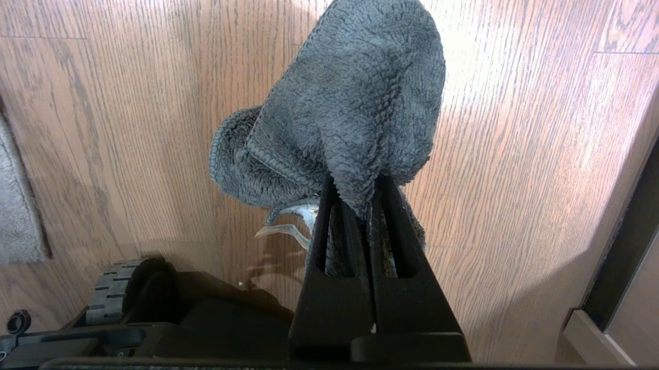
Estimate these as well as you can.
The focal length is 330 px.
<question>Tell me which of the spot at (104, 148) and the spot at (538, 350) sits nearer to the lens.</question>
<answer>spot at (104, 148)</answer>
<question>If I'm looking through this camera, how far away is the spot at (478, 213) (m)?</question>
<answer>0.502</answer>
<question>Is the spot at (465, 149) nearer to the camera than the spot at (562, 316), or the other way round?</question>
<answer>spot at (465, 149)</answer>
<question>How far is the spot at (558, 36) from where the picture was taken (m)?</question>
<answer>0.403</answer>
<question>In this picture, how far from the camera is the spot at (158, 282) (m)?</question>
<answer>0.501</answer>
